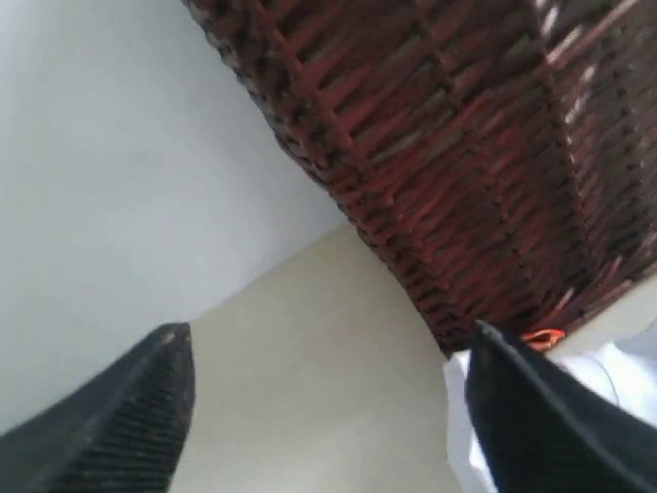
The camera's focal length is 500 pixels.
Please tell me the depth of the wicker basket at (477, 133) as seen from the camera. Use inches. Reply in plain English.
I'd say 9.8 inches.
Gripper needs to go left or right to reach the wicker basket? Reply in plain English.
Right, I think.
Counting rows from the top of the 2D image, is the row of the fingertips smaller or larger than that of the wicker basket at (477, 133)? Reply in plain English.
The row number is larger for the fingertips.
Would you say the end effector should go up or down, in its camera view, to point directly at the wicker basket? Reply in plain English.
Should be up.
